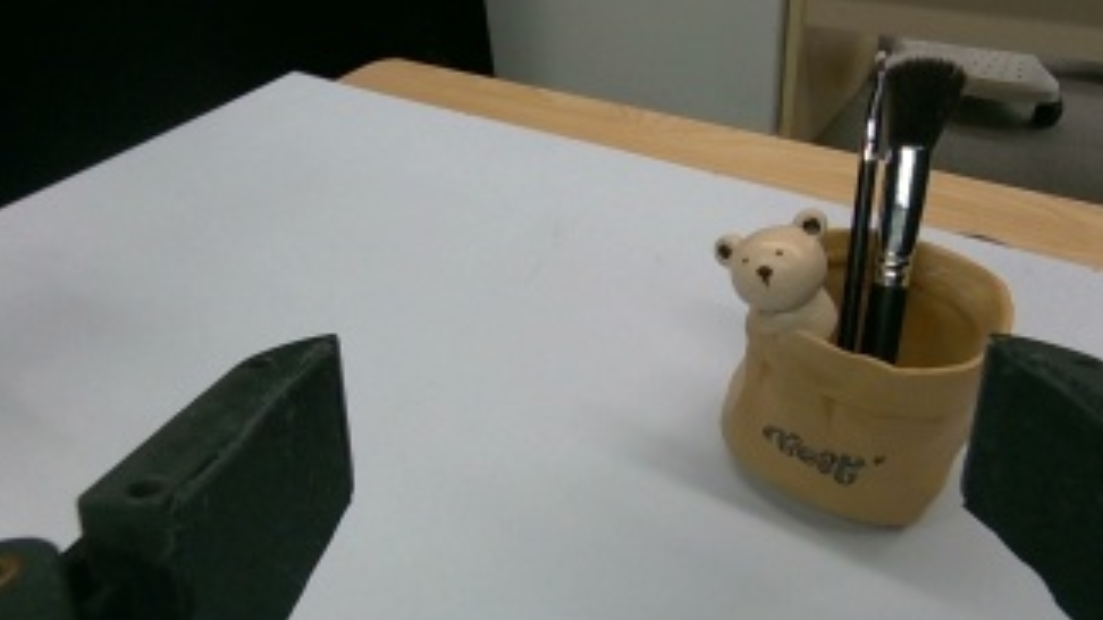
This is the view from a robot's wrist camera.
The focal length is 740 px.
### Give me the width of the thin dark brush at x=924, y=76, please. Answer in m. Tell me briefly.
Maybe 0.021 m.

